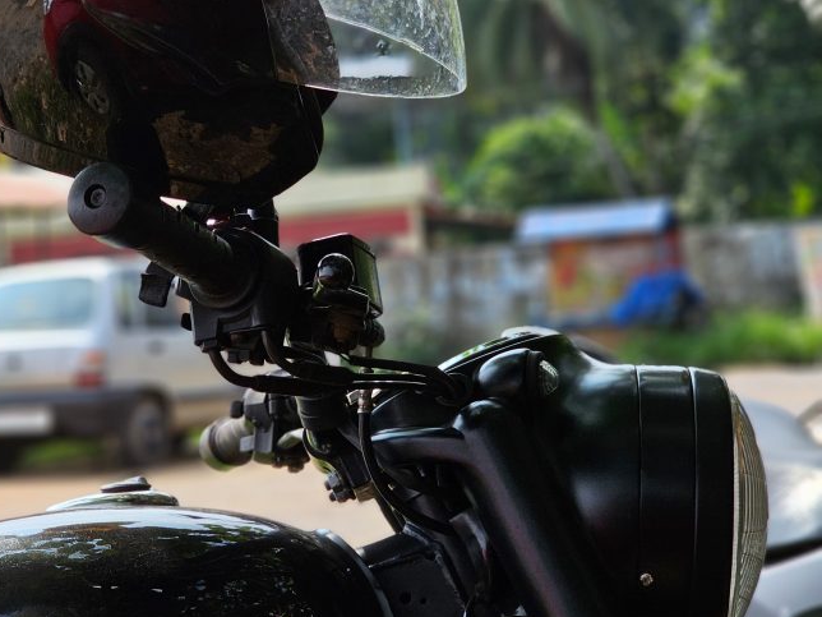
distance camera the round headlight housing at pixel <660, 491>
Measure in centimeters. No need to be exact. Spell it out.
one hundred forty-five centimetres
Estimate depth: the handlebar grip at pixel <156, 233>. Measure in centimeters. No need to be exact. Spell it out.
one hundred thirty-five centimetres
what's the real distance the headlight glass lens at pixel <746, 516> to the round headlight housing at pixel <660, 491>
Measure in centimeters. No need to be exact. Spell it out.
seven centimetres
